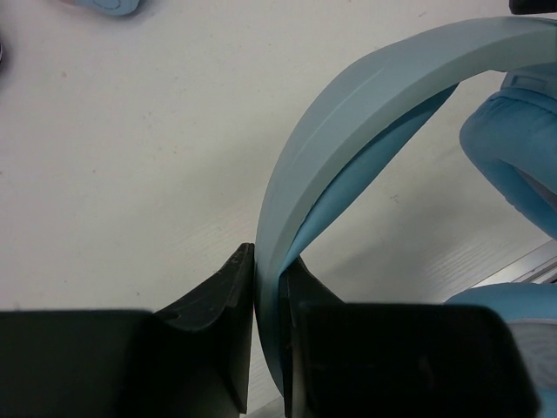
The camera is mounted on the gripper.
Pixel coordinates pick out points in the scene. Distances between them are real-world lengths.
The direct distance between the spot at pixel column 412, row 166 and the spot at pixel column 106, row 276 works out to 362 millimetres.
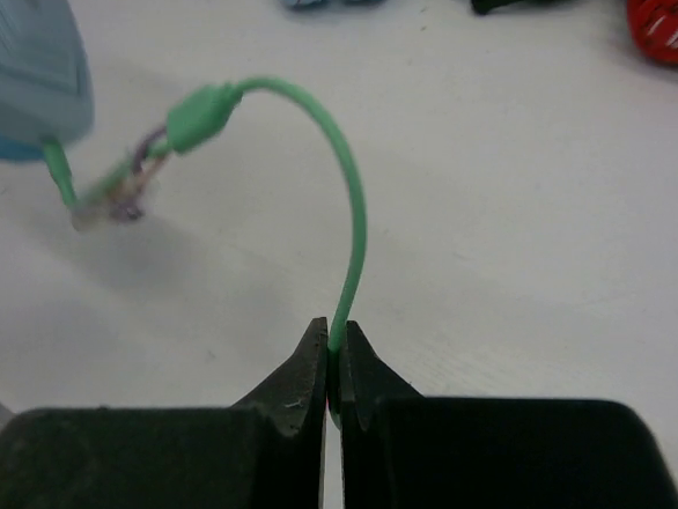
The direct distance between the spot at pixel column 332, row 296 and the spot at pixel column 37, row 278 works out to 274 millimetres.
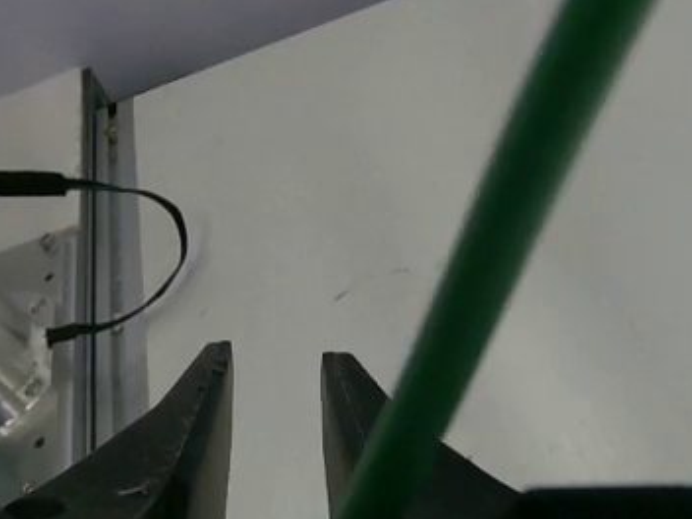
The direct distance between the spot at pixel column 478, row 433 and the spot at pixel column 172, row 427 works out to 266 millimetres.
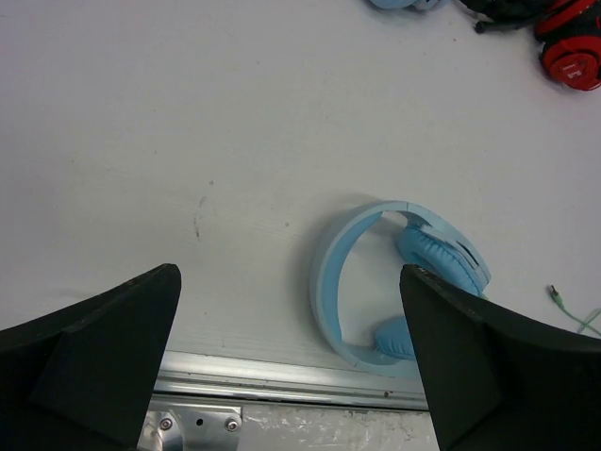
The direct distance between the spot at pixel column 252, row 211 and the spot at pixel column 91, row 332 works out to 313 millimetres.
